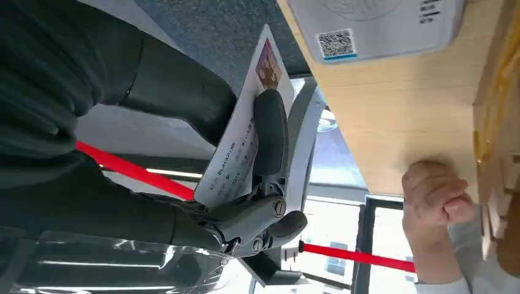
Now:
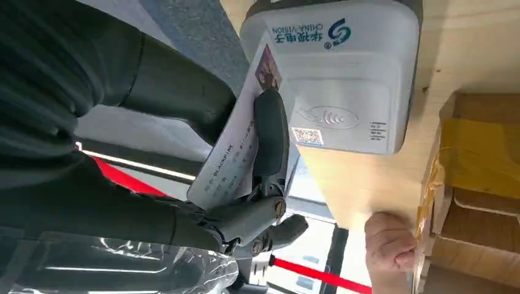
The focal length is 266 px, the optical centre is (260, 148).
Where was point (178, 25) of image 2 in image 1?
[176, 19]
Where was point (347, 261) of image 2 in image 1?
[377, 242]
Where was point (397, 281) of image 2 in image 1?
[439, 241]
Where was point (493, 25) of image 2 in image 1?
out of view
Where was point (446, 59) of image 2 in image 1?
out of view
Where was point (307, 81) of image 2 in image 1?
out of view
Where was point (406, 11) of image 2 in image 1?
out of view
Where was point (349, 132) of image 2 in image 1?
[391, 19]
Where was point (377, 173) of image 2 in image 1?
[416, 103]
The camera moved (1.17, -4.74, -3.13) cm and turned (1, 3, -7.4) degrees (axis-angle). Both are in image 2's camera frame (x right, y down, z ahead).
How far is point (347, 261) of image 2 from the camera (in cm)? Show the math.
Match in image 1: (377, 242)
Lens distortion: small
Without the rotation = (377, 242) rotated by (-1, -3, 7.4) degrees = (348, 259)
Disparity in y = 259 - 261 = -2 px, too small to triangulate
Depth by eye ~ 325.0 cm
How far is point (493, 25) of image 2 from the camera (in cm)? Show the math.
Match in image 1: out of view, so can't triangulate
Depth by eye ~ 11.9 cm
